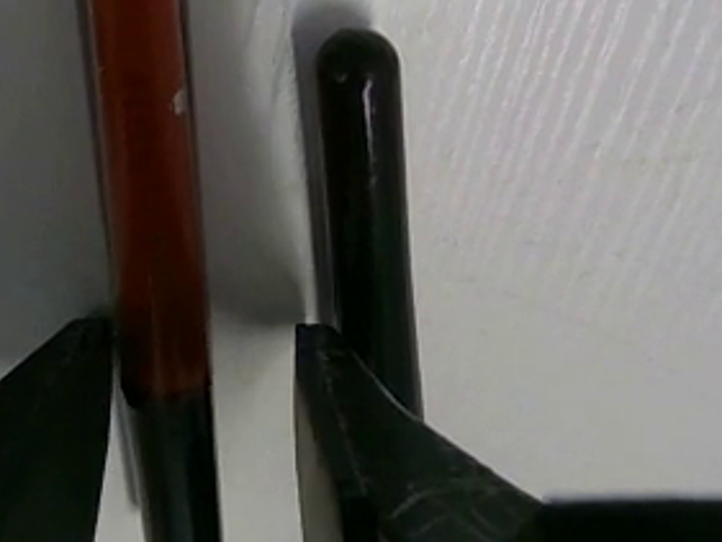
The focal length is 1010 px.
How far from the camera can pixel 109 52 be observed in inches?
4.46

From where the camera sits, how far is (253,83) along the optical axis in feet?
0.43

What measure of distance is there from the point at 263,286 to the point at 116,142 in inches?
1.55

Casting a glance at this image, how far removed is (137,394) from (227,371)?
0.066 ft

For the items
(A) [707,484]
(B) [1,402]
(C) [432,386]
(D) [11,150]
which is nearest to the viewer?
(B) [1,402]

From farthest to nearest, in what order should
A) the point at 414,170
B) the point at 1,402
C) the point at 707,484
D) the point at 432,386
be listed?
the point at 707,484, the point at 432,386, the point at 414,170, the point at 1,402

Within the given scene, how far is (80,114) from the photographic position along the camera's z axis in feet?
0.41

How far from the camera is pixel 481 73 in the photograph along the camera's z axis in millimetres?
141

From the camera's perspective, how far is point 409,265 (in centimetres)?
14.9

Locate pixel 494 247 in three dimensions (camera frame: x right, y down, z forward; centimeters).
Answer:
(2.0, -0.4, 16.1)

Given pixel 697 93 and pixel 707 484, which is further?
pixel 707 484

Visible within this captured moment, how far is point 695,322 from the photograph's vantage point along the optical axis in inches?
7.34

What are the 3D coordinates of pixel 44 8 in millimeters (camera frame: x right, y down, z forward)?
(-38, -31, 116)

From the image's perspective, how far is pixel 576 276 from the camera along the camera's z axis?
0.17 m

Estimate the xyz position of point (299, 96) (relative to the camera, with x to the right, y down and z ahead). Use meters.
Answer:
(-0.008, -0.023, 0.134)

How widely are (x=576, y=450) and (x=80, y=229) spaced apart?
10.8 centimetres

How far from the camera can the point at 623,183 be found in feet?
0.53

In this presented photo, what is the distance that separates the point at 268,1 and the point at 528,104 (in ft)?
0.14

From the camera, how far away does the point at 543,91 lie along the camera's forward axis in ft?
0.48

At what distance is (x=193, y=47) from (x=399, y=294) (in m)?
0.05

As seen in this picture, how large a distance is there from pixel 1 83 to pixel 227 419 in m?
0.07

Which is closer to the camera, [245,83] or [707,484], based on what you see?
[245,83]

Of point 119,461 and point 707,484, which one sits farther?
point 707,484
